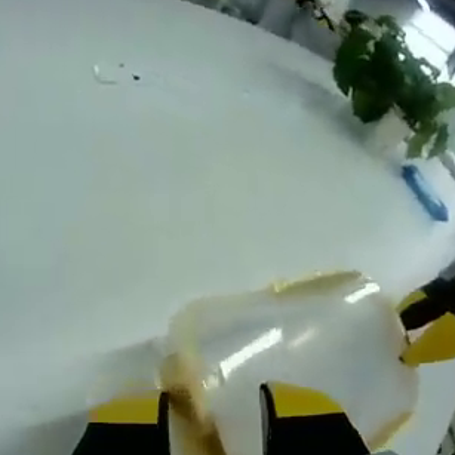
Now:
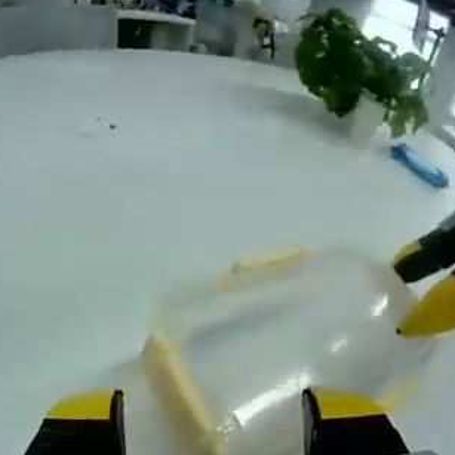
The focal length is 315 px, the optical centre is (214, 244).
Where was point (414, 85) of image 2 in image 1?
[442, 114]
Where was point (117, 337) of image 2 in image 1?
[118, 331]
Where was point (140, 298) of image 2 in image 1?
[146, 290]
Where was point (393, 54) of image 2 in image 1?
[433, 79]
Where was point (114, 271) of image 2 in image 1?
[122, 254]
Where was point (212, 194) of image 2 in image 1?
[232, 182]
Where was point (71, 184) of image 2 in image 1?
[86, 139]
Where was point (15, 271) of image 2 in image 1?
[12, 236]
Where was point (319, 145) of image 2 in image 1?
[338, 148]
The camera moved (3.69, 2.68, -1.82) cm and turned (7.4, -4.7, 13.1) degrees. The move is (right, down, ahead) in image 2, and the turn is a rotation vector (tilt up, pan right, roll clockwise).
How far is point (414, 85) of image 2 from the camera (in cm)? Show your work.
In image 1: (442, 114)
Lens distortion: too large to triangulate
Estimated depth ≈ 58.5 cm
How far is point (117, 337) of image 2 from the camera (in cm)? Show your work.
In image 1: (118, 331)
Lens distortion: too large to triangulate
Estimated depth ≈ 20.0 cm
